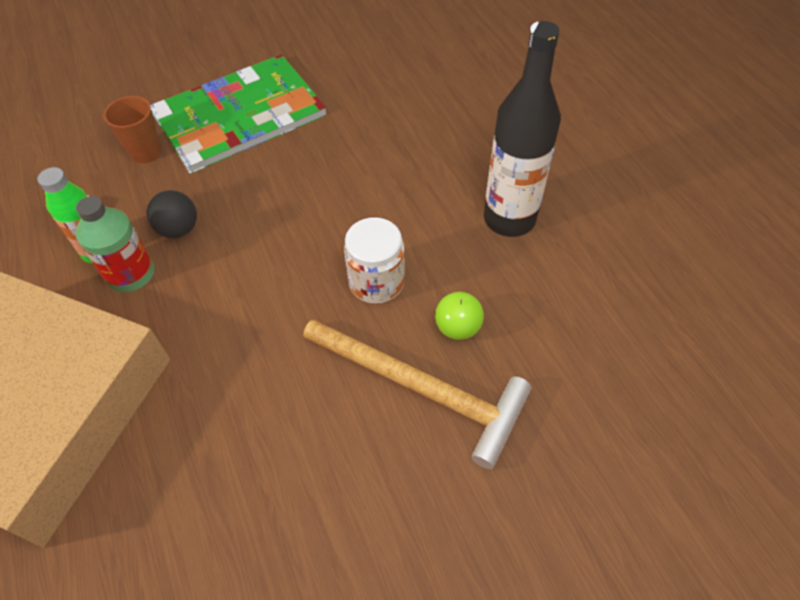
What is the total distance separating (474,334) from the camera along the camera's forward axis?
0.817 meters

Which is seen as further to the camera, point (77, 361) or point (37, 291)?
point (37, 291)

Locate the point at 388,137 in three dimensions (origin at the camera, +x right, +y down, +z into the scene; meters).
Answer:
(-0.018, -0.256, 1.037)

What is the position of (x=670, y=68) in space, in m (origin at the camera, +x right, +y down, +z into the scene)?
(0.460, -0.394, 1.117)

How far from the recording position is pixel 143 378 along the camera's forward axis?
780 mm

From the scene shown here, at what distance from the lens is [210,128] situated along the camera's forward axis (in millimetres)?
1033

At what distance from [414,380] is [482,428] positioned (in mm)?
97

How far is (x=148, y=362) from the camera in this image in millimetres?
780

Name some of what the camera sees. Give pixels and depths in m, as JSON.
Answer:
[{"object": "ball", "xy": [171, 214], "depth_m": 0.881}, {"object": "bottle", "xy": [524, 140], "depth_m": 0.773}]

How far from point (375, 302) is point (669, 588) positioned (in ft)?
1.518

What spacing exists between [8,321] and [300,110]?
52.7 cm

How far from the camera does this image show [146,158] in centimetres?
100.6

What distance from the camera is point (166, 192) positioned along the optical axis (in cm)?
89.4

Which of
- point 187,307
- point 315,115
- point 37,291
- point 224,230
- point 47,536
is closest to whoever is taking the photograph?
point 47,536

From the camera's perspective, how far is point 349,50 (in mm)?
1158

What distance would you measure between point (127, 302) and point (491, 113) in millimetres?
624

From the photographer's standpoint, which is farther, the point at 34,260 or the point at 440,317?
the point at 34,260

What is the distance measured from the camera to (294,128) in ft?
3.445
